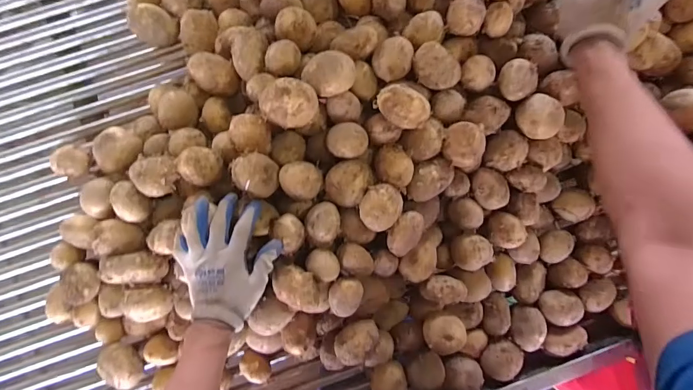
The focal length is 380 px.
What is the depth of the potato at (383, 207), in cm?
53.6
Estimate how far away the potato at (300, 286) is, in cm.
53.3
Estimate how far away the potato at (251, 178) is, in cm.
52.5
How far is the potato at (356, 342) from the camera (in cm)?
56.1
